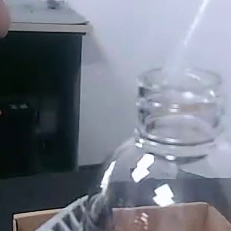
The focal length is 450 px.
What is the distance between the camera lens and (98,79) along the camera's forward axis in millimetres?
1594

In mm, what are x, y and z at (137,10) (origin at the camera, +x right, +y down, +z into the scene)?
(77, -356, 1541)

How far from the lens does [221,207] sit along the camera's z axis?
0.324 feet

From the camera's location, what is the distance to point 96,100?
1.609 metres

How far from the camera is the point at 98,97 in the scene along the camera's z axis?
1606 millimetres

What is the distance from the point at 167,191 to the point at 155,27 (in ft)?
4.883

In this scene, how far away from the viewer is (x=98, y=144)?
5.373 ft

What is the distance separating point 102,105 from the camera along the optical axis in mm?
1610

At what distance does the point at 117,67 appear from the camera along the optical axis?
1.580m

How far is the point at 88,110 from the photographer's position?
161.8cm

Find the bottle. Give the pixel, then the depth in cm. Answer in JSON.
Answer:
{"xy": [174, 215], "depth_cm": 9.8}

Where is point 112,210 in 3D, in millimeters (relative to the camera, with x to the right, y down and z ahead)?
(-1, 22, 104)

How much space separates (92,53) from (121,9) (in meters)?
0.179
